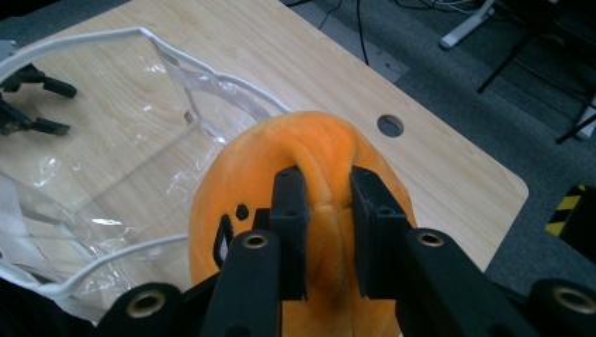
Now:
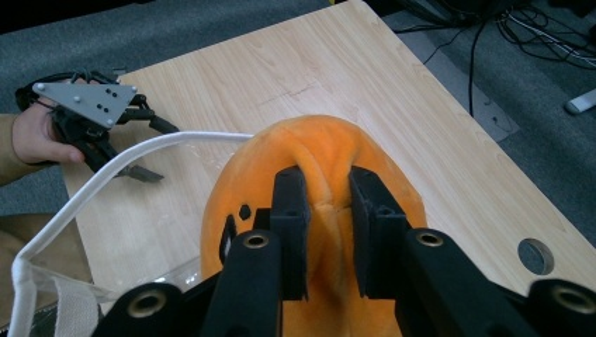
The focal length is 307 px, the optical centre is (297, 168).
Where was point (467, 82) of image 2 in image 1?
[358, 38]
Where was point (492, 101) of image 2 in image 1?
[382, 51]
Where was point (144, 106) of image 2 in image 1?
[31, 69]
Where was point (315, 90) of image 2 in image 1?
[196, 40]
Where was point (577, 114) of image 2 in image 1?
[449, 49]
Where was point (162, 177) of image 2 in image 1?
[68, 127]
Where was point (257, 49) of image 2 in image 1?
[137, 15]
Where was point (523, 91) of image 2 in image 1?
[406, 38]
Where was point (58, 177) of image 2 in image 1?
out of view
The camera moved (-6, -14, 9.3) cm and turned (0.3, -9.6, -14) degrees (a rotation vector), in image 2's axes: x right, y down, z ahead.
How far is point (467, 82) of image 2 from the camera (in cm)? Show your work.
Same point in image 1: (358, 38)
Lens distortion: small
With the camera's turn undone = (358, 38) rotated by (-0.3, 9.6, 14) degrees = (445, 59)
Parallax in y = 59 − 82 = -23 px
Pixels from centre = 59 − 168 = -109 px
Depth = (focal length × move down − pixels from centre × move ahead) ÷ parallax = (307 × (-14) − (-109) × 9.3) ÷ (-23) = (-4298 − (-1013.7)) ÷ (-23) = -3284.3 ÷ (-23) = 142.8 cm
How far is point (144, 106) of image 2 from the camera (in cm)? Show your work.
Same point in image 1: (31, 69)
Lens distortion: small
With the camera's turn undone = (31, 69) rotated by (-0.3, 9.6, 14) degrees = (137, 33)
Parallax in y = 33 − 106 = -73 px
Pixels from centre = 33 − 168 = -135 px
Depth = (focal length × move down − pixels from centre × move ahead) ÷ parallax = (307 × (-14) − (-135) × 9.3) ÷ (-73) = (-4298 − (-1255.5)) ÷ (-73) = -3042.5 ÷ (-73) = 41.7 cm
